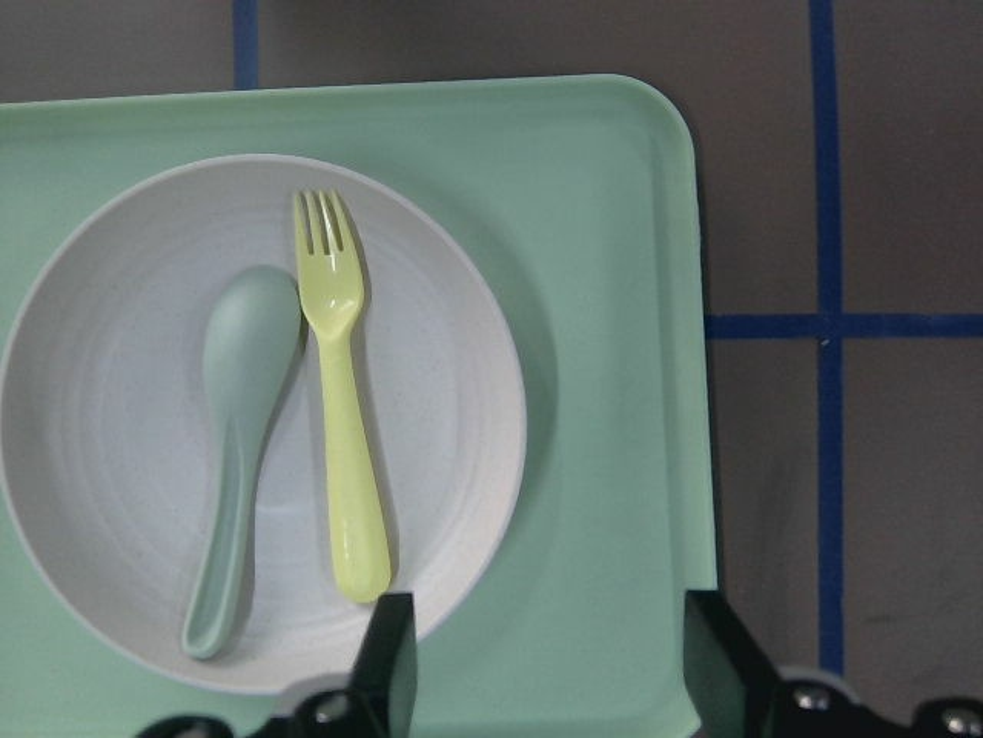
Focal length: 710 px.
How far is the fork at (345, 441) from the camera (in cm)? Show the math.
Real size ≈ 16.0 cm
Edges: (322, 191), (361, 601)
Size in pixels = √((361 − 322)² + (601 − 191)²) = 412 px
Depth = focal length × real size / size in pixels = 710 × 16.0 / 412 = 27.6 cm
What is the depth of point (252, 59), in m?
0.292
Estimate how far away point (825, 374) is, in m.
0.288
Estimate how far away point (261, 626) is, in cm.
28.7
